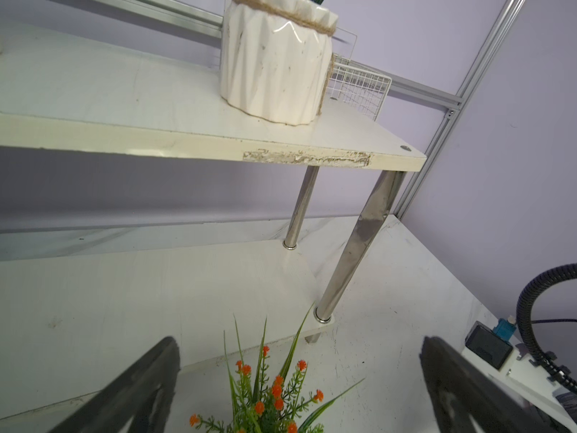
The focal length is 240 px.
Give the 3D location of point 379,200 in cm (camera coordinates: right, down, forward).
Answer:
(10.9, -1.8, 28.2)

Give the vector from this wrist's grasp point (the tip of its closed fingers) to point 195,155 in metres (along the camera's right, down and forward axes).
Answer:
(-0.065, -0.085, 0.062)

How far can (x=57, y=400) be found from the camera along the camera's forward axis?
0.871 ft

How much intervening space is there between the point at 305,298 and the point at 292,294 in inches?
0.94

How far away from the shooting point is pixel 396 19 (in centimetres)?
50.7

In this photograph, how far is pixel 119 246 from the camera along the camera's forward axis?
1.664 feet

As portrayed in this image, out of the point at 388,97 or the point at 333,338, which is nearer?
the point at 333,338

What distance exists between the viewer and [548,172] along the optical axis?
539 mm

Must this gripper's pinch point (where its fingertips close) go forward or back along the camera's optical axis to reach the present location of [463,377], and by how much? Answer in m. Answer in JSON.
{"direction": "back", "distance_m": 0.025}

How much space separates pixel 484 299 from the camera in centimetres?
67.7

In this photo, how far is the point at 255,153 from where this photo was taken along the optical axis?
0.564 feet

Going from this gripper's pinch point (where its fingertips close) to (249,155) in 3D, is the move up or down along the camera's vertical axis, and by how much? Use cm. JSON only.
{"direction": "up", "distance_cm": 8.9}

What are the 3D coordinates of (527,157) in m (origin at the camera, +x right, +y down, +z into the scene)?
(0.608, -0.141, 0.572)

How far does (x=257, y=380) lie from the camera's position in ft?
0.779

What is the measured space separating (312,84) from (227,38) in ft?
0.243

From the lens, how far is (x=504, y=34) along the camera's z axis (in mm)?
591

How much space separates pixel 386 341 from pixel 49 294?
0.544 meters

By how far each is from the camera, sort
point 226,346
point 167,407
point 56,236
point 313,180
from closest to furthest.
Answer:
point 167,407, point 226,346, point 313,180, point 56,236

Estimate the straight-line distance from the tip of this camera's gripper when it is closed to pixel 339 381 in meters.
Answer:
0.374

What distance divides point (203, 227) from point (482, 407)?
1.976 feet

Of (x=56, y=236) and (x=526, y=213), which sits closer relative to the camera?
(x=56, y=236)

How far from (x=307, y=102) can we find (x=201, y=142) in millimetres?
100

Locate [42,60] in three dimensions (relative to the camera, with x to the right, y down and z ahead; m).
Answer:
(-0.170, -0.101, 0.178)

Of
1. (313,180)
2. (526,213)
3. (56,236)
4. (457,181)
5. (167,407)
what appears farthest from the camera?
(457,181)

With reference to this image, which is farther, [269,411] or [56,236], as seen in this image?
[56,236]

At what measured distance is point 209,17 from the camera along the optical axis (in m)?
0.394

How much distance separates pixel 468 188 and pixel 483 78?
29.3cm
